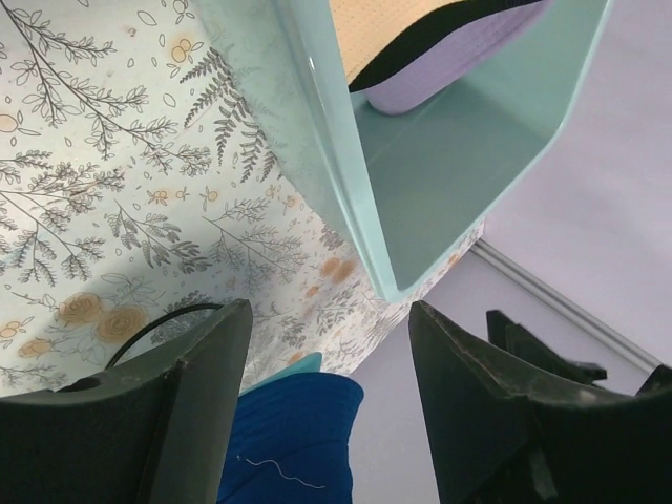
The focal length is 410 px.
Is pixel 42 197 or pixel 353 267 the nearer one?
pixel 42 197

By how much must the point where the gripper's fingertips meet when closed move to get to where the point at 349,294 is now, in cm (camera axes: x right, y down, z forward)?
(1.9, 3.6, 45.7)

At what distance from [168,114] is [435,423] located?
0.761 ft

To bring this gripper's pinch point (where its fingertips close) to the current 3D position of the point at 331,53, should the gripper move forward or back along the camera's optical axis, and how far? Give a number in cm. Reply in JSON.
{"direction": "back", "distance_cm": 3.1}

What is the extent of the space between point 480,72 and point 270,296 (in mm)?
301

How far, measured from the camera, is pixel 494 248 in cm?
94.7

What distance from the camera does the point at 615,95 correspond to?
1.478 ft

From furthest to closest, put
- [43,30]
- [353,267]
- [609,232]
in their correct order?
[609,232], [353,267], [43,30]

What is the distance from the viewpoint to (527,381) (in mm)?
78

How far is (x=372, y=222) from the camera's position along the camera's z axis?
0.650 feet

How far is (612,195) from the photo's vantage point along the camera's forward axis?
1.847ft

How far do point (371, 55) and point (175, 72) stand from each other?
0.127 metres

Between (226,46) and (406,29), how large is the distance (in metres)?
0.127

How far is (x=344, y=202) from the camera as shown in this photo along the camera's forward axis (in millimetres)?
178

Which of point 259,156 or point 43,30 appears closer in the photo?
point 43,30

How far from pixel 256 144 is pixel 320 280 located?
0.240 m

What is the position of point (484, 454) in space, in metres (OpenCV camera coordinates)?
(0.028, 0.038, 0.078)

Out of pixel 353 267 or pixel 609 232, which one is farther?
pixel 609 232

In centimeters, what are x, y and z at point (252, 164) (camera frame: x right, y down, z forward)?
(-6.8, -7.4, 32.2)

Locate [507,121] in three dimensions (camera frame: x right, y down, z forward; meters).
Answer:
(0.134, -0.108, 0.321)

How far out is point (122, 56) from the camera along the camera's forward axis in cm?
21.3

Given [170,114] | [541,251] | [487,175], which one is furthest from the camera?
[541,251]

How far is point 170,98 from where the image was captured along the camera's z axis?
0.802 ft

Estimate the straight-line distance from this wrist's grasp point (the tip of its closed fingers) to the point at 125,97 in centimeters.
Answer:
17.6

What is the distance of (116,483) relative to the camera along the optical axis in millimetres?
64

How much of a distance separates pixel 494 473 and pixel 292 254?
1.232ft

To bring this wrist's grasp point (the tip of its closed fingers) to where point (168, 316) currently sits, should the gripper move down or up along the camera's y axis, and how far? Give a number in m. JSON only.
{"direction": "down", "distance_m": 0.034}
